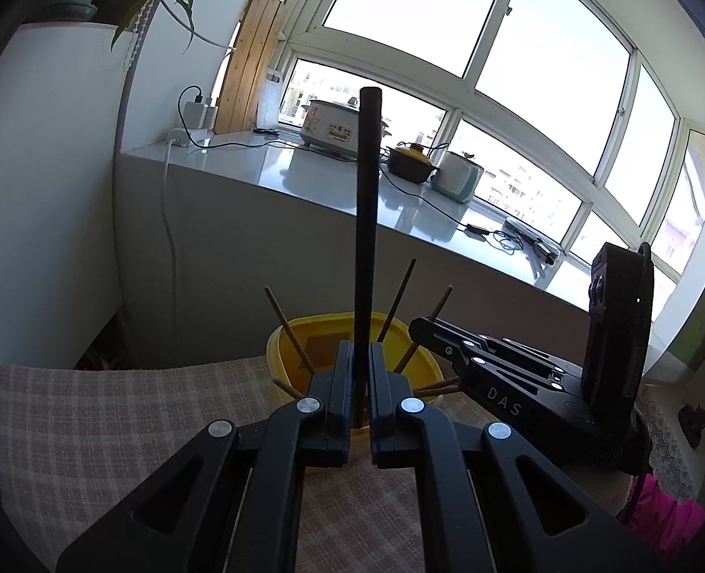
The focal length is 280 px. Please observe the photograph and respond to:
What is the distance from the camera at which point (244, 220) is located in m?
0.355

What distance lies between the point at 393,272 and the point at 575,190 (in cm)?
126.6

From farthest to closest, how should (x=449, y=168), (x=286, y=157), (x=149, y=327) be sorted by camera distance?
(x=449, y=168), (x=286, y=157), (x=149, y=327)

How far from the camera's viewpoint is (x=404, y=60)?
757mm

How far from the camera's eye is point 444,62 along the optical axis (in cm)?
76.4

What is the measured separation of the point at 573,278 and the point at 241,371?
2.964 ft

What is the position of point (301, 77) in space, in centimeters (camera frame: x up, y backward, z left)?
(76.7, -82.6, 19.3)

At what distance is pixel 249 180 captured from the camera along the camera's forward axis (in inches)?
13.38

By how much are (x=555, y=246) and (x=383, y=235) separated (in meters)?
1.232

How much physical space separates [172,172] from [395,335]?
0.361 metres

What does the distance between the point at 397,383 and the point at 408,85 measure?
105.4 centimetres

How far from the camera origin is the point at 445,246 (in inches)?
15.27

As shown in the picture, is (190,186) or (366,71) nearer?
(190,186)

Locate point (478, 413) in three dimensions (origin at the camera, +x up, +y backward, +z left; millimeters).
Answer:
(-195, -373, -192)

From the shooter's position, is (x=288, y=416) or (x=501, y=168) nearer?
(x=288, y=416)

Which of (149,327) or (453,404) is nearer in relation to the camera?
(453,404)

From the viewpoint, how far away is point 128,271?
39.3 centimetres

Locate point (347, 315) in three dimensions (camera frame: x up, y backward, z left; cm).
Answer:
(-2.6, -26.2, 0.4)

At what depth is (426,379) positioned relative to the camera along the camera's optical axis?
245mm

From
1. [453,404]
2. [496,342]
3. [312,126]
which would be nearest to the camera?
[496,342]

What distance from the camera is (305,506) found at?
0.208m

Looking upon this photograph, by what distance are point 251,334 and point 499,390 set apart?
0.422 metres

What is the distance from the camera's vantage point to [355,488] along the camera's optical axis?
0.241 metres
